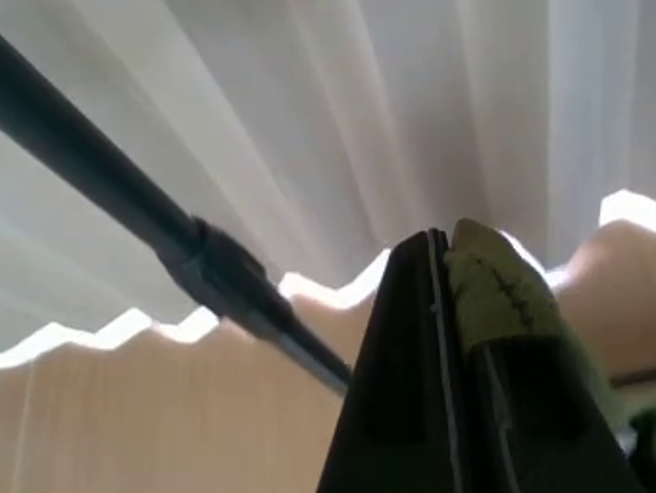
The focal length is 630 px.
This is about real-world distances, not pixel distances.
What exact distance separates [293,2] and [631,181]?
0.653 meters

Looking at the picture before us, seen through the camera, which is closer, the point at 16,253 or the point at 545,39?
the point at 545,39

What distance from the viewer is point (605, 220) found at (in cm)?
110.0

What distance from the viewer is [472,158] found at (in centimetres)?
93.6

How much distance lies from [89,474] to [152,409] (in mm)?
164

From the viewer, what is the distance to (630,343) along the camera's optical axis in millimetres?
996

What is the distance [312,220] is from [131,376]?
0.539 m

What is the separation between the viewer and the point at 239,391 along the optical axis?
1192 millimetres

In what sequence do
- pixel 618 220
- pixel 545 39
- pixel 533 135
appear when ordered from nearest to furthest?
pixel 545 39
pixel 533 135
pixel 618 220

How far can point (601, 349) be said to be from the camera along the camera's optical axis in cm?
100.4

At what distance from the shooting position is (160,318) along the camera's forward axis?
127.5 cm

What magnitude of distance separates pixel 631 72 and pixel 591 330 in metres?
0.430

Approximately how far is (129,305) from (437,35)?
780 millimetres

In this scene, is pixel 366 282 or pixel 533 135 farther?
pixel 366 282

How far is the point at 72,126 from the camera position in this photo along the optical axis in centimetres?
19.8

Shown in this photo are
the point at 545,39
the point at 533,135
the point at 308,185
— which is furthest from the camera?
the point at 308,185

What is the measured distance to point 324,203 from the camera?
992mm

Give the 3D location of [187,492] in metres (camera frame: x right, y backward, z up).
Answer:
(-0.249, -1.132, -0.435)

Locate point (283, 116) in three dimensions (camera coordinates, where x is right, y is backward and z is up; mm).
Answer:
(-56, -824, 165)

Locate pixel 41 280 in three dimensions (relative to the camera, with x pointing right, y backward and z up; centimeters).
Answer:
(-48.4, -112.9, -5.8)

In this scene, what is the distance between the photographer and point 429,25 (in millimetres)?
716

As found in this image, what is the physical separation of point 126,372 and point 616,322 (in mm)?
934

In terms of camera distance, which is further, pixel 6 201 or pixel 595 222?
pixel 595 222
